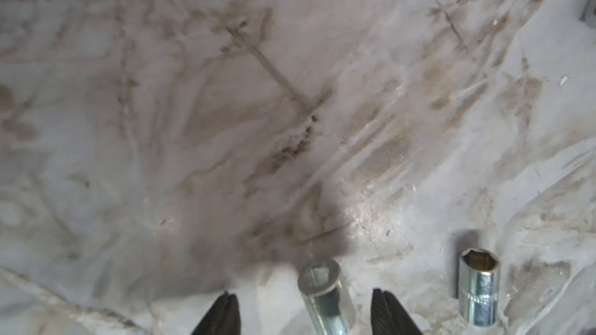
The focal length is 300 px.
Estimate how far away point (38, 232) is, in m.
0.086
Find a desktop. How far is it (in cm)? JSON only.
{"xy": [163, 68], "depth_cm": 8.1}
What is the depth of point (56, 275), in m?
0.091
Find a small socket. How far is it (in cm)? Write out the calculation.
Location: (327, 300)
Endpoints: (305, 307), (345, 295)
Span in the image = √((345 − 305)² + (307 − 295)²) = 42 px
Physical span ≈ 1.4 cm
Distance from the camera = focal length × physical span / span in the image = 300 × 1.4 / 42 = 10.0 cm
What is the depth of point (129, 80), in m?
0.081
